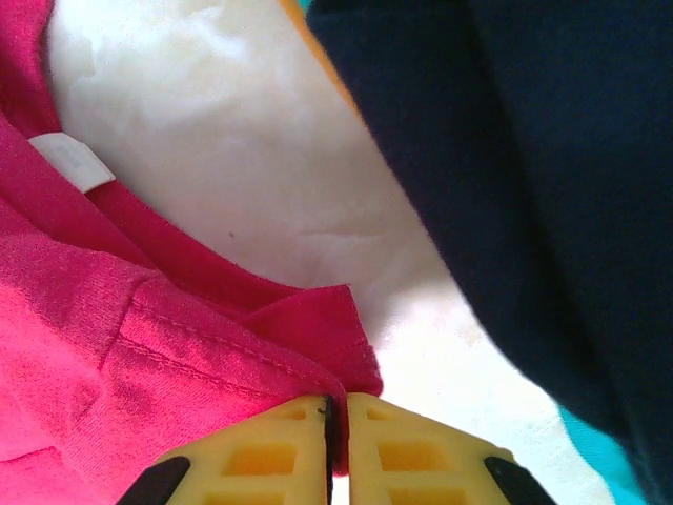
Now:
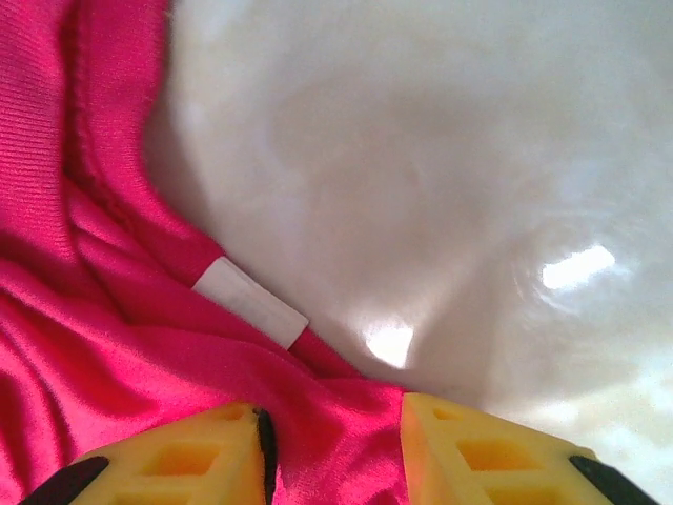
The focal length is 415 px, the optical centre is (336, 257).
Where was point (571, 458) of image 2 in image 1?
on the gripper
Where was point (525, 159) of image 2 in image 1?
out of view
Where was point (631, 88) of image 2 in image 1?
out of view
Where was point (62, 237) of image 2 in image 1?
out of view
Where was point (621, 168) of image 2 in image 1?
out of view
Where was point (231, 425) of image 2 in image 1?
on the gripper
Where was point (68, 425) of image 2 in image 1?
out of view
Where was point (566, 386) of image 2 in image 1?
out of view
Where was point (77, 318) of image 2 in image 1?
out of view
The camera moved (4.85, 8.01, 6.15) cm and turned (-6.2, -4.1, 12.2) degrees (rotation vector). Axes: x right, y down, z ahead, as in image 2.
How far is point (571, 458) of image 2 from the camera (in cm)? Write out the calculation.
In image 1: it moves with the camera, so can't triangulate
Estimated depth ≈ 6.3 cm
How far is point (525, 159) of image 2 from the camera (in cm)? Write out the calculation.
In image 1: out of view, so can't triangulate
Estimated depth ≈ 7.4 cm
